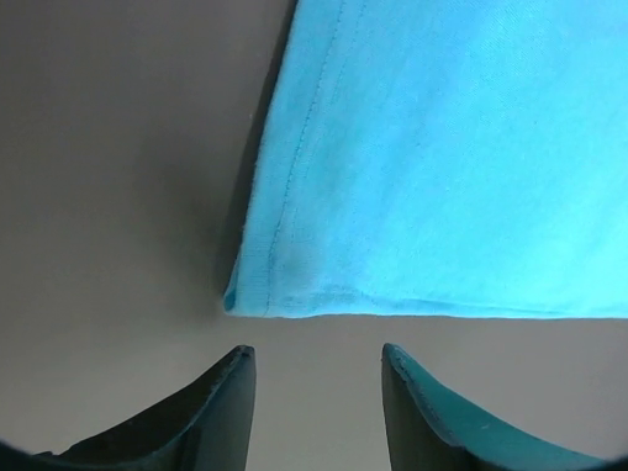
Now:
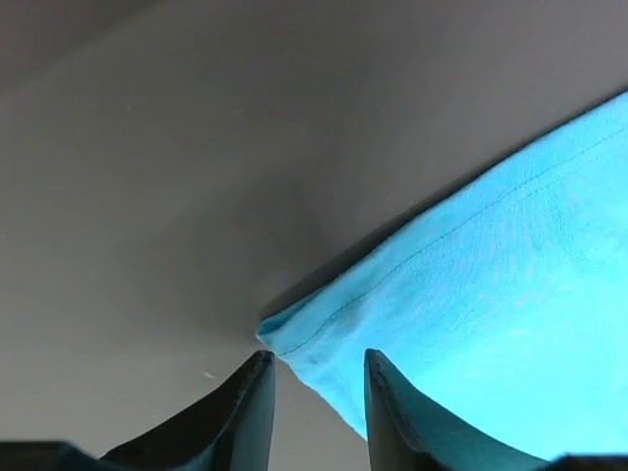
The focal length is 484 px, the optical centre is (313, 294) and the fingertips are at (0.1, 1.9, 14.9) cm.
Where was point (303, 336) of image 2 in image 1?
[262, 286]
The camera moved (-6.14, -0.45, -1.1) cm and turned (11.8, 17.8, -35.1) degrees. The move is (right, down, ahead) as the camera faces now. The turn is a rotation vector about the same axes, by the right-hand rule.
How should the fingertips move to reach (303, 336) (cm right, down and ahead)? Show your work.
In image 1: (262, 286)
Lens distortion: small
With the camera's turn undone = (262, 286) rotated by (-11.8, -17.8, 35.1) degrees = (92, 306)
Parallax in x = 92 − 303 = -211 px
Pixels from centre = 92 − 313 = -221 px
Depth = (focal length × move right − pixels from centre × move ahead) / parallax = (484 × (-6.14) − (-221) × (-1.1)) / (-211) = (-2971.76 − 243.1) / (-211) = -3214.86 / (-211) = 15.2 cm
Right of the camera = (x − centre x) × depth / focal length = (303 − 313) × 15.2 / 484 = -0.3 cm
Down from the camera = (y − centre y) × depth / focal length = (336 − 294) × 15.2 / 484 = 1.3 cm
From the fingertips = (right, down, depth) − fingertips = (-0.3, 1.3, 15.2) − (0.1, 1.9, 14.9) = (-0.4, -0.6, 0.3) cm
Between the fingers? maybe
